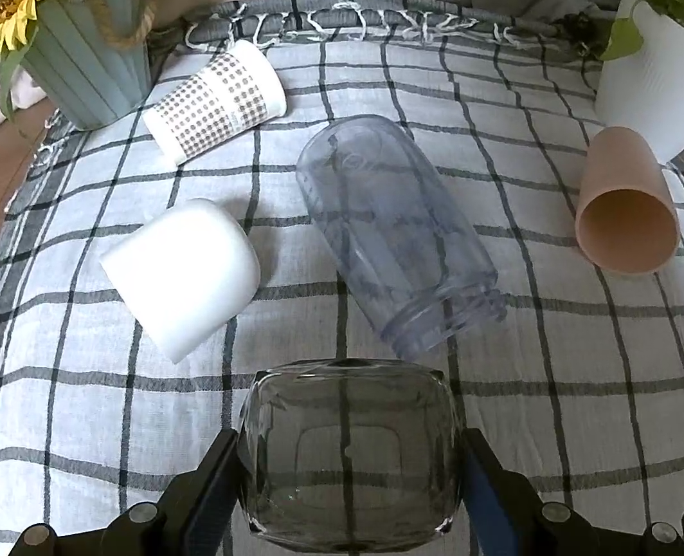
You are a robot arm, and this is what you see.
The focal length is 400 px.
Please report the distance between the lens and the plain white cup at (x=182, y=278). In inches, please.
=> 6.5 in
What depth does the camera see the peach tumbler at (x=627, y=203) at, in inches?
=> 9.6 in
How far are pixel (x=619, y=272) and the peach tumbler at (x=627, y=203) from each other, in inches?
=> 2.5 in
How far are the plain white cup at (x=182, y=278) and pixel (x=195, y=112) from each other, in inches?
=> 5.8 in
